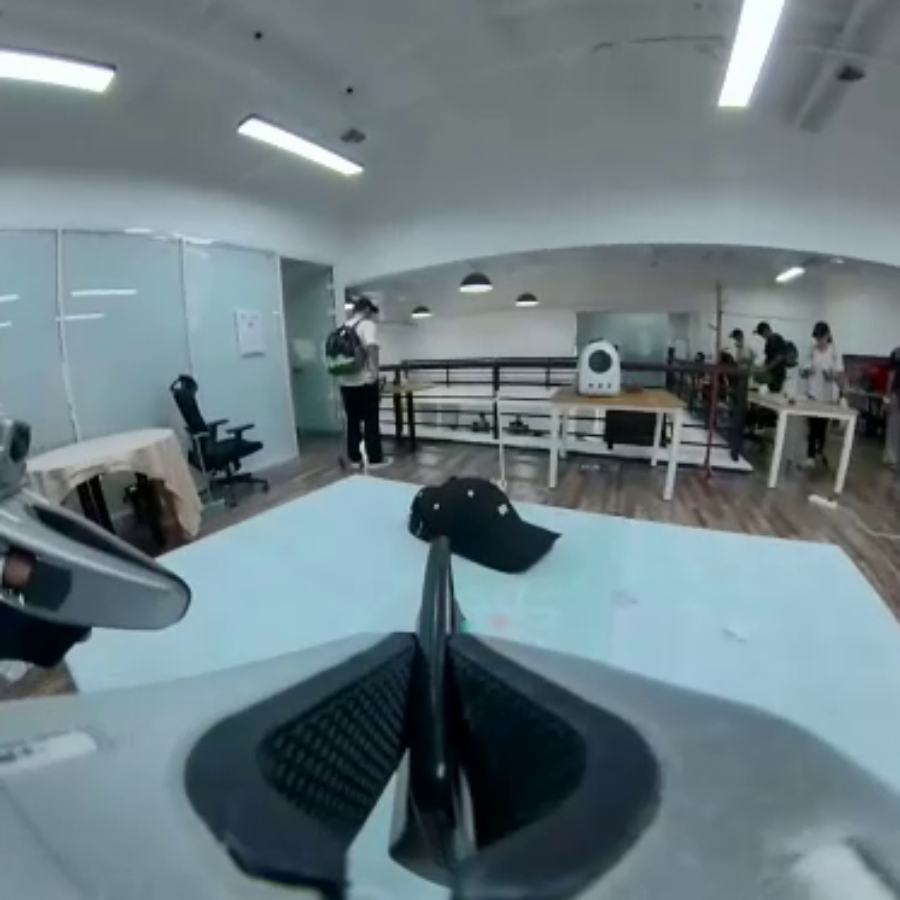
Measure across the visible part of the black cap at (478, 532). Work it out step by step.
Actual size: about 12.6 cm
Endpoints: (468, 557), (498, 489)
Apparent size = sqrt((498 - 468)^2 + (557 - 489)^2) = 74 px
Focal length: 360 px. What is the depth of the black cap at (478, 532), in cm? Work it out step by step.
Depth = focal length * actual size / apparent size = 360 * 12.6 / 74 = 61.3 cm
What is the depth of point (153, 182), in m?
2.215
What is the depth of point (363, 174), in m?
3.810
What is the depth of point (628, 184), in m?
2.774
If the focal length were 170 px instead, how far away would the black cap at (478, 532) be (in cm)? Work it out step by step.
Depth = focal length * actual size / apparent size = 170 * 12.6 / 74 = 28.9 cm
